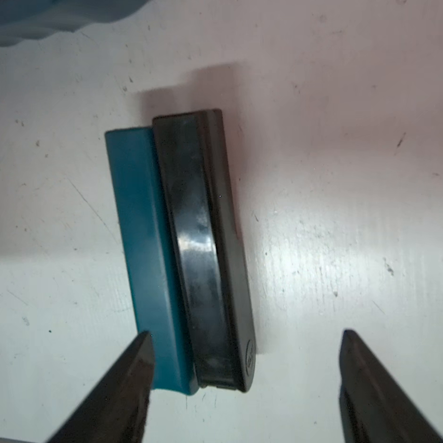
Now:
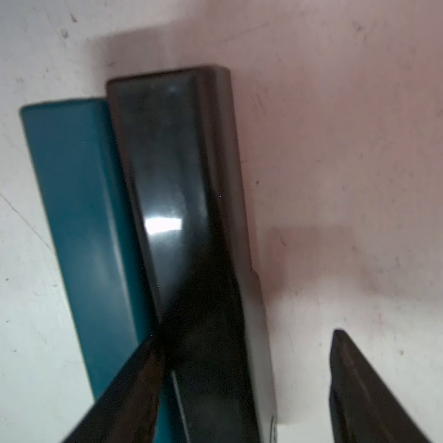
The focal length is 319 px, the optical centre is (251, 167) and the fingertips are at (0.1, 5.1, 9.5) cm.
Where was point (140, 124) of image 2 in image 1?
[170, 144]
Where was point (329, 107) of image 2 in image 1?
[281, 132]
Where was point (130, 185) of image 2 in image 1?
[165, 183]
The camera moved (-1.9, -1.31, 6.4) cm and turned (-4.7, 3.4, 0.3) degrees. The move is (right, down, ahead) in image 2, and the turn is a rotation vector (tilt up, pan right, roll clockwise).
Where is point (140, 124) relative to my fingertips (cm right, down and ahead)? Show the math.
Match in image 1: (170, 144)
Lens distortion: small, but non-square pixels can throw off triangulation
Depth by eye ≈ 7.7 cm
Right of the camera = (x - centre x) · depth / focal length = (140 - 251) · 7.7 / 319 = -2.7 cm
Down from the camera = (y - centre y) · depth / focal length = (124 - 167) · 7.7 / 319 = -1.0 cm
Offset = (right, down, depth) - fingertips = (-2.7, -1.0, 7.7) - (0.1, 5.1, 9.5) = (-2.8, -6.1, -1.8) cm
Between the fingers? no
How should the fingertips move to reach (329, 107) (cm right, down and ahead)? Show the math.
Match in image 1: (281, 132)
Lens distortion: small
Without the rotation = (281, 132) rotated by (4.7, -3.4, -0.3) degrees = (262, 105)
Shift in x = 262 - 329 = -67 px
Pixels from centre = 262 - 251 = 11 px
Depth = (focal length · move right - pixels from centre · move ahead) / shift = (319 · (-1.9) - 11 · 6.4) / (-67) = (-606.1 - 70.4) / (-67) = -676.5 / (-67) = 10.1 cm
Right of the camera = (x - centre x) · depth / focal length = (329 - 251) · 10.1 / 319 = 2.5 cm
Down from the camera = (y - centre y) · depth / focal length = (107 - 167) · 10.1 / 319 = -1.9 cm
Offset = (right, down, depth) - fingertips = (2.5, -1.9, 10.1) - (0.1, 5.1, 9.5) = (2.4, -7.0, 0.6) cm
Between the fingers? no
